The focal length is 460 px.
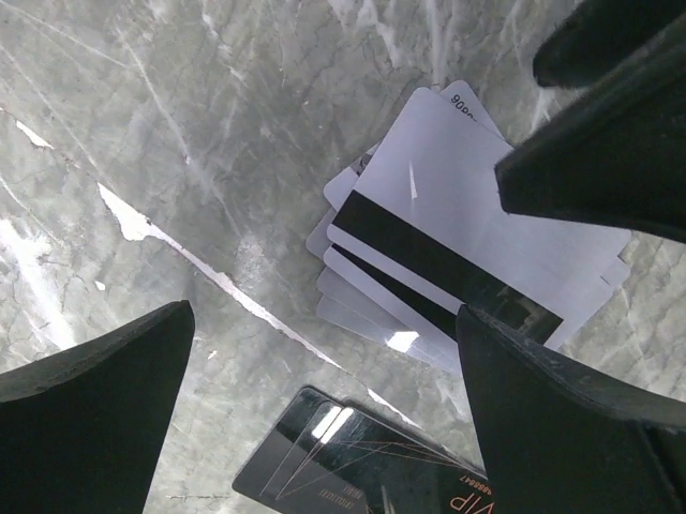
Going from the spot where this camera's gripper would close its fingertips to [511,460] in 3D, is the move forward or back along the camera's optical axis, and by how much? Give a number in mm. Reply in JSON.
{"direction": "back", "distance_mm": 48}

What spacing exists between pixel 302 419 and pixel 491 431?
80mm

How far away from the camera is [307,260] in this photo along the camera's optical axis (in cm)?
15.5

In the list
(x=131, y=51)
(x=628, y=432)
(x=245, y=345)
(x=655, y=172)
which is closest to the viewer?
(x=628, y=432)

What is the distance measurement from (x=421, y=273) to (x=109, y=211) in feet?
0.339

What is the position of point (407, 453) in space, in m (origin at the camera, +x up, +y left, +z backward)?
(-0.076, -0.025, -0.178)

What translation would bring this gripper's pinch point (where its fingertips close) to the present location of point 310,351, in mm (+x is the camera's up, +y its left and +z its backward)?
(-16, 5, -16)

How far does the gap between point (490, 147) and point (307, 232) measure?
0.208ft

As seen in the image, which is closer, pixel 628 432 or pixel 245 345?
pixel 628 432

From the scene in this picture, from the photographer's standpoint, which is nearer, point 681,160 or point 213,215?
point 681,160

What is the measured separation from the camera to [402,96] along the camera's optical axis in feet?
0.461

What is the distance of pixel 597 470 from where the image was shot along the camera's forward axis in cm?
6.8

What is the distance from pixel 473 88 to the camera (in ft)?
0.460

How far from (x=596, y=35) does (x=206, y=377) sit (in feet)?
0.529

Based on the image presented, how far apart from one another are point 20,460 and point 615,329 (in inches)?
6.94

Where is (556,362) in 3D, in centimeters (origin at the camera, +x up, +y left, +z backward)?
(-2.2, -4.5, -9.6)

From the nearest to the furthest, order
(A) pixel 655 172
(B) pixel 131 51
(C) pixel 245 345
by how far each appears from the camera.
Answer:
(A) pixel 655 172 → (B) pixel 131 51 → (C) pixel 245 345

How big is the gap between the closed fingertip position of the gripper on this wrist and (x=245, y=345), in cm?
3.4

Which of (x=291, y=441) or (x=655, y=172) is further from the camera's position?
(x=291, y=441)

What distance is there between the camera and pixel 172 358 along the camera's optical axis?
132 mm

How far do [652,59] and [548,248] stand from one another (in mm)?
86

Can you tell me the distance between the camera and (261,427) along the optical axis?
0.175 m

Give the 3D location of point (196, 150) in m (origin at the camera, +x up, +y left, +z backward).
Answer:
(0.033, 0.046, -0.144)

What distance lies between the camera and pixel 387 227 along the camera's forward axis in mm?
148

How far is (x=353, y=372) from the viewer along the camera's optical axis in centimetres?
16.9

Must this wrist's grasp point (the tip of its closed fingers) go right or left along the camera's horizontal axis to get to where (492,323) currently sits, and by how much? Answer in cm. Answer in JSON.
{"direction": "right", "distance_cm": 4.6}

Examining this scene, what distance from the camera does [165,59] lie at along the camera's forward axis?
136 mm
